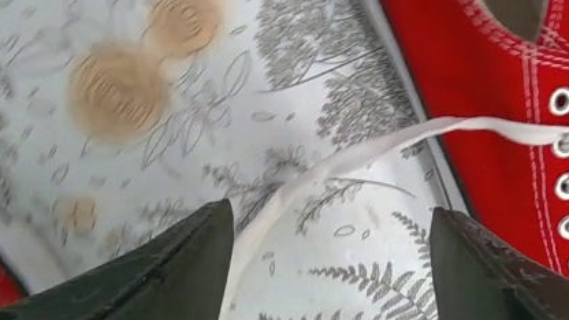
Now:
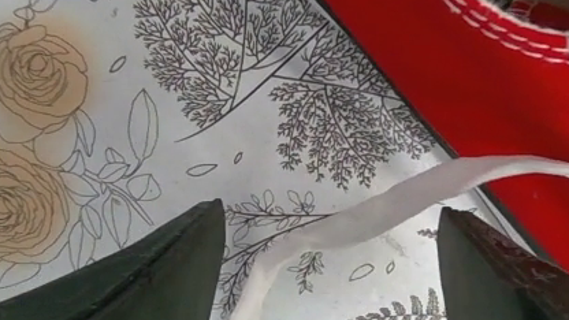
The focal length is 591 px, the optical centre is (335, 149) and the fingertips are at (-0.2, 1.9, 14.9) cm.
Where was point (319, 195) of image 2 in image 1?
[334, 159]
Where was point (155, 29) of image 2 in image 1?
[270, 17]
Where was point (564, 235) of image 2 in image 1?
[495, 194]
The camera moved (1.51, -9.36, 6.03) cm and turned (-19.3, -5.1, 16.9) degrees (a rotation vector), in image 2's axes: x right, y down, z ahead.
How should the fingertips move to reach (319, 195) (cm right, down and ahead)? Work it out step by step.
Match in image 1: (334, 159)
Lens distortion: small
Without the rotation = (334, 159) rotated by (19.3, 5.1, -16.9) degrees = (360, -52)
Disparity in y = -52 - 195 = -247 px
Pixels from centre = -52 - 149 = -201 px
Depth = (focal length * move down - pixels from centre * move ahead) / disparity = (591 * (-9.36) - (-201) * 6.03) / (-247) = (-5531.76 - (-1212.03)) / (-247) = -4319.73 / (-247) = 17.5 cm
Right of the camera = (x - centre x) * depth / focal length = (319 - 335) * 17.5 / 591 = -0.5 cm
Down from the camera = (y - centre y) * depth / focal length = (195 - 149) * 17.5 / 591 = 1.4 cm
From the fingertips = (right, down, depth) - fingertips = (-0.5, 1.4, 17.5) - (-0.2, 1.9, 14.9) = (-0.3, -0.5, 2.6) cm
Between the fingers? no
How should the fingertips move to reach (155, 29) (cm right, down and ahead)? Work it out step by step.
Match in image 1: (270, 17)
Lens distortion: small
Without the rotation = (270, 17) rotated by (19.3, 5.1, -16.9) degrees = (245, -191)
Disparity in y = -191 - 29 = -220 px
Pixels from centre = -191 - 149 = -340 px
Depth = (focal length * move down - pixels from centre * move ahead) / disparity = (591 * (-9.36) - (-340) * 6.03) / (-220) = (-5531.76 - (-2050.2)) / (-220) = -3481.56 / (-220) = 15.8 cm
Right of the camera = (x - centre x) * depth / focal length = (155 - 335) * 15.8 / 591 = -4.8 cm
Down from the camera = (y - centre y) * depth / focal length = (29 - 149) * 15.8 / 591 = -3.2 cm
From the fingertips = (right, down, depth) - fingertips = (-4.8, -3.2, 15.8) - (-0.2, 1.9, 14.9) = (-4.6, -5.1, 0.9) cm
Between the fingers? no
